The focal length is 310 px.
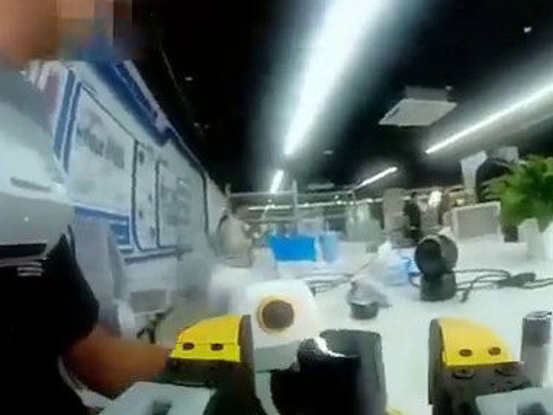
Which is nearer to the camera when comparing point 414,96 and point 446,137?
point 414,96

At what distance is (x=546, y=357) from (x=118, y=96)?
2657mm

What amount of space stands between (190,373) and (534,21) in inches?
133.28

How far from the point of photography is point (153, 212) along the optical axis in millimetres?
3059

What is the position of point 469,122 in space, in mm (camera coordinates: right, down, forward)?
(2890, -1267, 3850)

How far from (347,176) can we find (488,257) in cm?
447.4

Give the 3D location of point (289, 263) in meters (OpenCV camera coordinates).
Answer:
(0.054, 0.255, 1.390)

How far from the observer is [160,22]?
2.239m

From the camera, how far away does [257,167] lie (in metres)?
5.798

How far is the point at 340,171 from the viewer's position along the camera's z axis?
17.484 ft

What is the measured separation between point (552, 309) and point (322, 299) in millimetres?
523

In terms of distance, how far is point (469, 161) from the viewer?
4577 mm

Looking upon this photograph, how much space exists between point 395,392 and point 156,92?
11.088ft

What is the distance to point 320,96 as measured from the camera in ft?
11.484

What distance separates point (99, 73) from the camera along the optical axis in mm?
1735

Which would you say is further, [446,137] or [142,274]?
[446,137]

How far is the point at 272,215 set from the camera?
5.568 meters

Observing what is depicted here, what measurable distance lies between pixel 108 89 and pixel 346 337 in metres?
2.405

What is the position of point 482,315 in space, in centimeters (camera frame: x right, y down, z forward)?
(32.1, 19.1, 39.8)

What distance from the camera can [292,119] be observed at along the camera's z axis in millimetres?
4211

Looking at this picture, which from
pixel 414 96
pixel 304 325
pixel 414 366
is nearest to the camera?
pixel 304 325

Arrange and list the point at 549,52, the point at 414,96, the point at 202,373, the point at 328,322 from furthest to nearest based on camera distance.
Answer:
the point at 414,96, the point at 549,52, the point at 328,322, the point at 202,373

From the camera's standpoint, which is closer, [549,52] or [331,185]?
[549,52]
